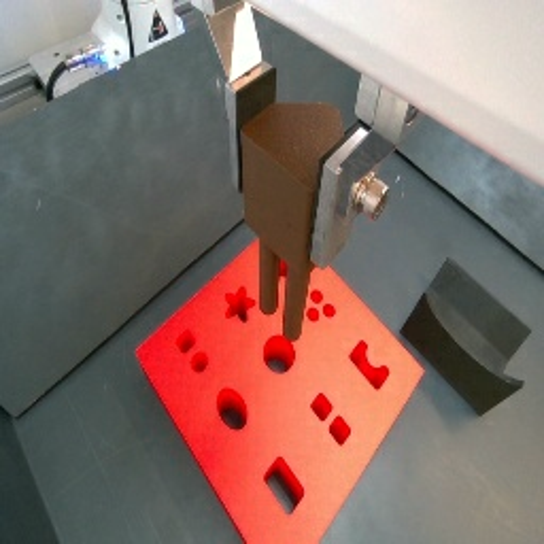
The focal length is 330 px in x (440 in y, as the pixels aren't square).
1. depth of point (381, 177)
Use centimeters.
57.9 centimeters
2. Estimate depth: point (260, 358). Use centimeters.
36.9 centimeters
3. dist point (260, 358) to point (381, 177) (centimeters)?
35.5 centimeters
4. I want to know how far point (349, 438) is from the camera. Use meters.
0.337 meters
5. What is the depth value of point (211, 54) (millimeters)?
445 millimeters
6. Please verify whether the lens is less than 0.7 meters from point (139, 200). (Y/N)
Y
